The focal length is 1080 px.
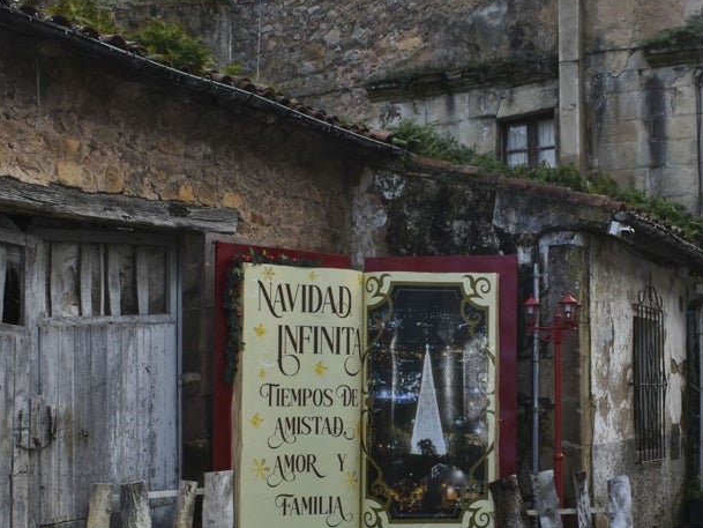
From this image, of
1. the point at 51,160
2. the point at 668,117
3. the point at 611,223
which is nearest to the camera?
the point at 51,160

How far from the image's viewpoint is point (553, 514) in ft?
26.1

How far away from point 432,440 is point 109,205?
9.68ft

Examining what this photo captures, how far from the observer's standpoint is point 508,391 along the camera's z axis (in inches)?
326

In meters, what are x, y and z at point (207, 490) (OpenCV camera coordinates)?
(-1.00, 1.58, 7.48)

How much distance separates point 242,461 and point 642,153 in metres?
6.95

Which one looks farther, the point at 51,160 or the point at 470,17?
the point at 470,17

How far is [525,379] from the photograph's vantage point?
351 inches

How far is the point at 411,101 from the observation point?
14.0m

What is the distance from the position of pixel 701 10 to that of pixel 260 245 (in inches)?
259

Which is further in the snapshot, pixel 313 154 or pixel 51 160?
pixel 313 154

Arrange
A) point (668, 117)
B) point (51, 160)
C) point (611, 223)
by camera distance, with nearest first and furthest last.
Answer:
point (51, 160), point (611, 223), point (668, 117)

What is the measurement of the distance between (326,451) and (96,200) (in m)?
2.49

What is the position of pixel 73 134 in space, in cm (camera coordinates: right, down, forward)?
(-180, -83, 716)

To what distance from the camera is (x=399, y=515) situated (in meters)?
8.09

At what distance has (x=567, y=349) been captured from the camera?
883 cm

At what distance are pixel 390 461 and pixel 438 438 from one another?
0.40 meters

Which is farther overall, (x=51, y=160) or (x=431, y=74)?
(x=431, y=74)

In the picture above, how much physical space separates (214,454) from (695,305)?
20.8 feet

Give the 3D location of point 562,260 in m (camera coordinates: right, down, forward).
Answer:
(1.73, -0.03, 8.83)

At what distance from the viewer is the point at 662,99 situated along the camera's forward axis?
12.5 m

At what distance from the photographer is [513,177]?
9.22 m

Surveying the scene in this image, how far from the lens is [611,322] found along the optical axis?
9.52 metres
